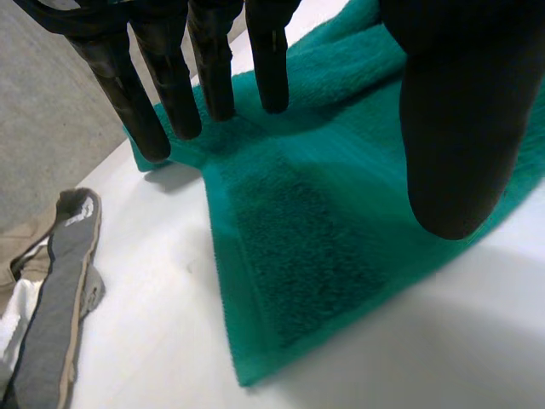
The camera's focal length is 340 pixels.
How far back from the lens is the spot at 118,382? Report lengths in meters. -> 0.170 meters
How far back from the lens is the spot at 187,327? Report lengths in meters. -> 0.173 meters
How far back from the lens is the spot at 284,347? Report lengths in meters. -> 0.132 meters
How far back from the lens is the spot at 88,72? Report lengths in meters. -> 0.600 meters
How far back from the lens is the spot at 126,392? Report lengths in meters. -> 0.163 meters
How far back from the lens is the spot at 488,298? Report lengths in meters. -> 0.111 meters
